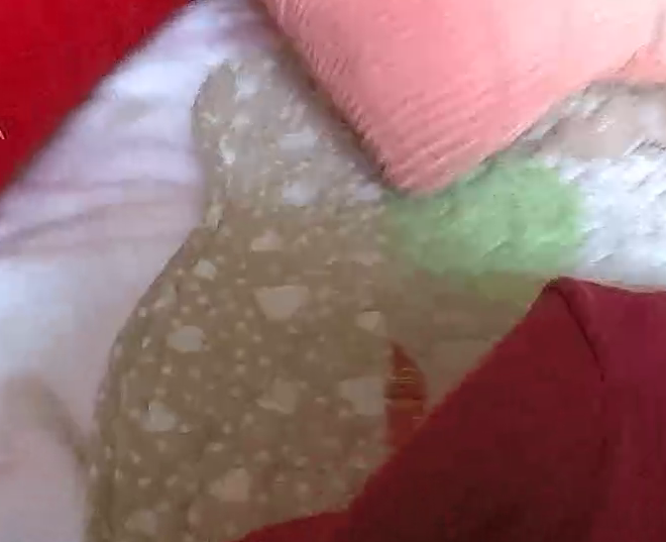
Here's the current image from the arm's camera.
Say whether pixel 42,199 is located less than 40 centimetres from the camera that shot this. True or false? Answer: True.
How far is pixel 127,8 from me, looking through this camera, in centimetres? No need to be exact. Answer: 33 centimetres.
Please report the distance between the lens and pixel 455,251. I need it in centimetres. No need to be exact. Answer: 22 centimetres.
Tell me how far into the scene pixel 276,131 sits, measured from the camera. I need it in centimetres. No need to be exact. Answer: 27 centimetres.
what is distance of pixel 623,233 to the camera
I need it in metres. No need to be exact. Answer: 0.23 metres.
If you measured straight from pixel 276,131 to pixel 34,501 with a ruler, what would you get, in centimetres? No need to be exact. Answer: 19 centimetres.
